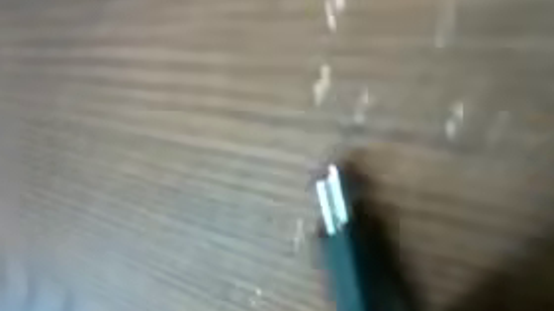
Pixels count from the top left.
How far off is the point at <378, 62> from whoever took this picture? 0.076 m.
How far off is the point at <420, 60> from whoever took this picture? 0.071 m.
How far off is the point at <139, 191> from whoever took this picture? 0.139 m.
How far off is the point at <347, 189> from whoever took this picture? 0.088 m.
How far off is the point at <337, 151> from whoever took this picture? 0.088 m.
